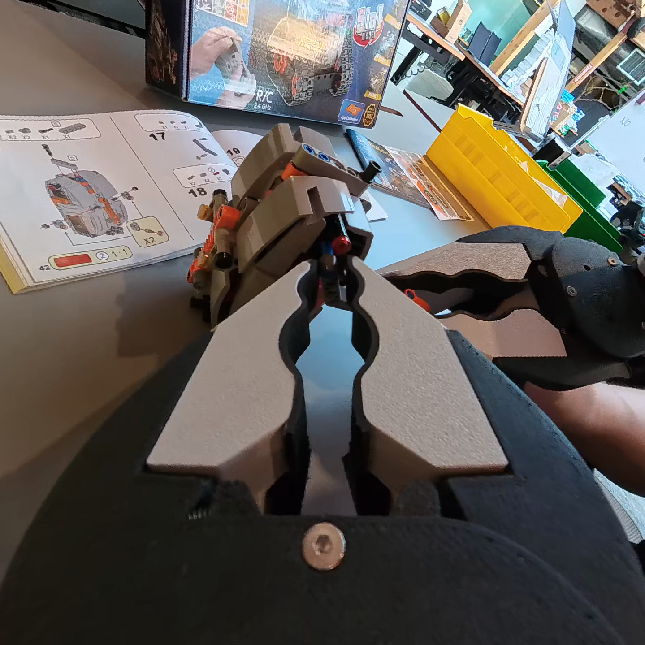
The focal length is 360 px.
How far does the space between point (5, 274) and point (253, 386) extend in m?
0.169

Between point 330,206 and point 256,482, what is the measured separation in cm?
10.1

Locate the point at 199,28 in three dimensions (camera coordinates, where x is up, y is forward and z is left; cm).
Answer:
(23.3, 27.1, 9.6)

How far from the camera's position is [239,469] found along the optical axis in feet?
0.224

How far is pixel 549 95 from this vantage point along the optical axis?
127.1cm

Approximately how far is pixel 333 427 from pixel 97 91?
1.018 feet

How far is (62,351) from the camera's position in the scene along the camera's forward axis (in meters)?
0.173

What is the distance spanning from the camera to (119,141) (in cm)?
24.6

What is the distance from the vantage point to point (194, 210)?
9.71 inches

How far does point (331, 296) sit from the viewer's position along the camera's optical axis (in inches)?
6.15

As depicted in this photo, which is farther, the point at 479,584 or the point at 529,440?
the point at 529,440

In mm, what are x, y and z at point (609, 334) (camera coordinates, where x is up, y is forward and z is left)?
(-5, 176, -144)

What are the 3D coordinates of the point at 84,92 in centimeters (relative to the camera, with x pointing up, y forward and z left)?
(17.7, 26.9, 18.1)

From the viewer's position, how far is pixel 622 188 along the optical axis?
308.4 cm

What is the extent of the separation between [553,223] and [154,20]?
23.68 inches

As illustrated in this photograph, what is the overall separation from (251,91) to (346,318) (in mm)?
241

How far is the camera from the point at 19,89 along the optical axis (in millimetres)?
237

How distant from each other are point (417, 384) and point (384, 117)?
2.413ft

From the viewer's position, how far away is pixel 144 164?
0.246 m
